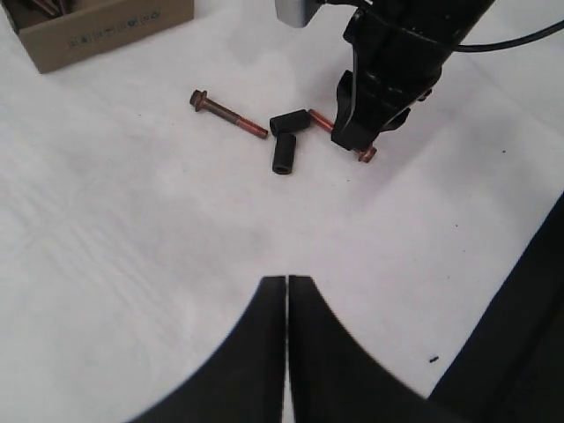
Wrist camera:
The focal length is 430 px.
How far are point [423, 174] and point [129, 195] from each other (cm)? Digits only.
26.0
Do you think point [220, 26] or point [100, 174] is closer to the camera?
point [100, 174]
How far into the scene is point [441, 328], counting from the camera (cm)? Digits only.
35.8
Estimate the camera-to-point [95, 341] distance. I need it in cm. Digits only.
31.3
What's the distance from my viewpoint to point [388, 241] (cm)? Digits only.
37.6
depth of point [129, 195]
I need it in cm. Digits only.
35.2
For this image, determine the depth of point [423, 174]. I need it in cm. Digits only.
40.5
